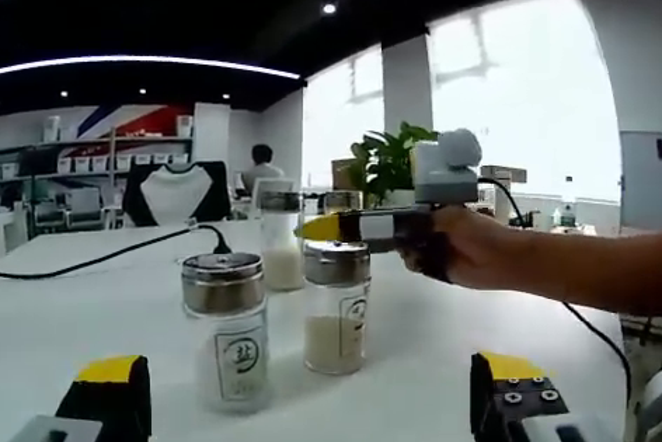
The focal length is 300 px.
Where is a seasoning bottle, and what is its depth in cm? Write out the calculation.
Location: (338, 267)
Edge pixels: (307, 307), (365, 307)
Size in pixels = 365 - 307 = 58 px
Real size ≈ 3.7 cm
Depth = focal length · real size / size in pixels = 300 · 3.7 / 58 = 19.1 cm
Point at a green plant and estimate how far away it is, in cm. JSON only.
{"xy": [382, 169], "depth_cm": 97.8}
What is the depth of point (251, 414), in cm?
14.5
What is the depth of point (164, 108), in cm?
451.4
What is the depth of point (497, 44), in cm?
182.6
